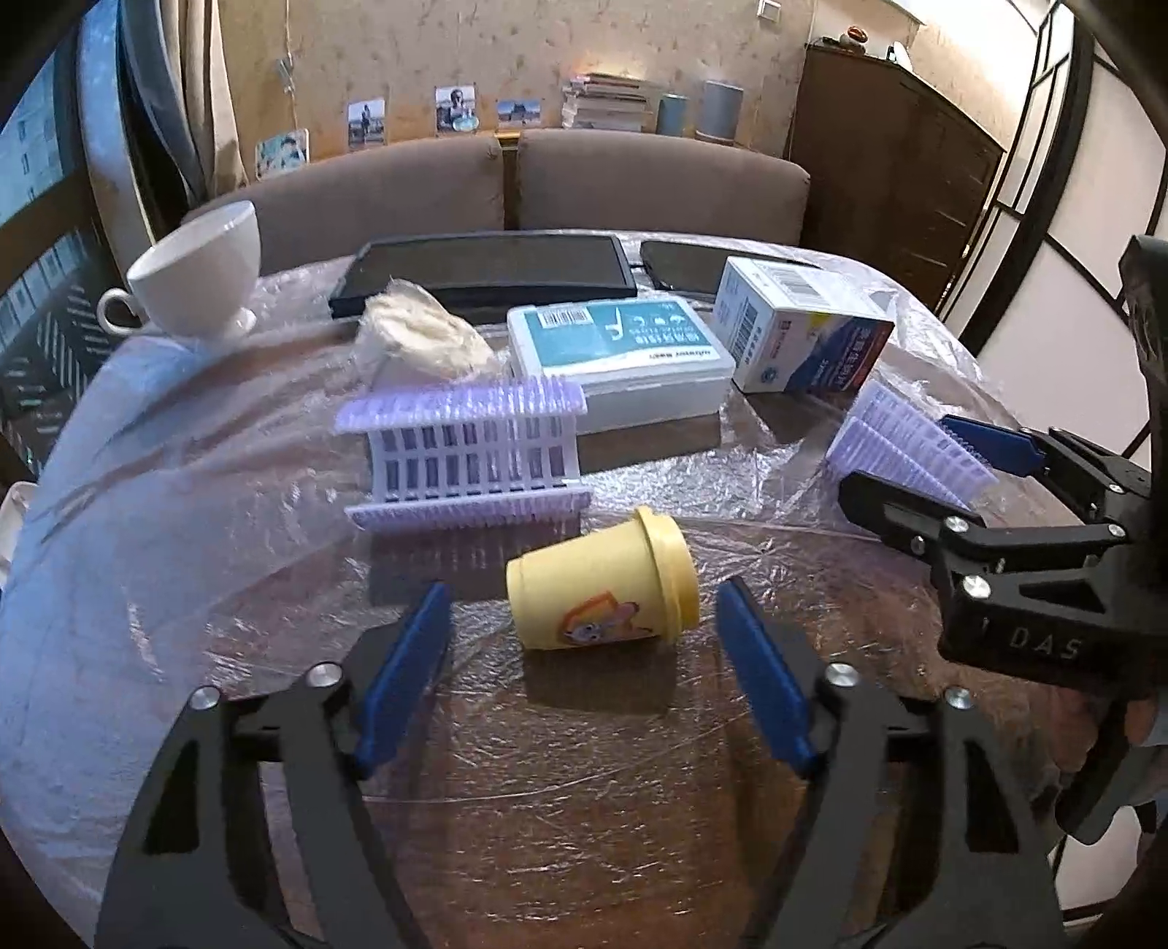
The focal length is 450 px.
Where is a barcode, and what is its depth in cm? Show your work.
Position in the image: (574, 314)
Endpoints: (539, 320), (590, 314)
Span in pixels = sqrt((590 - 539)^2 + (320 - 314)^2) = 51 px
Real span ≈ 2.0 cm
Depth = focal length * real span / span in pixels = 450 * 2.0 / 51 = 17.6 cm
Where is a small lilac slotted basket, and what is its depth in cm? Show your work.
Position in the image: (501, 469)
Endpoints: (372, 463), (575, 446)
Span in pixels = sqrt((575 - 372)^2 + (463 - 446)^2) = 204 px
Real span ≈ 6.5 cm
Depth = focal length * real span / span in pixels = 450 * 6.5 / 204 = 14.3 cm
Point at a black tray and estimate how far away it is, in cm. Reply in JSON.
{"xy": [480, 274], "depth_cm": 20.5}
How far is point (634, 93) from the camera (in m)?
0.945
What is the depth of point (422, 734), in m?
0.099
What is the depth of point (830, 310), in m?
0.157
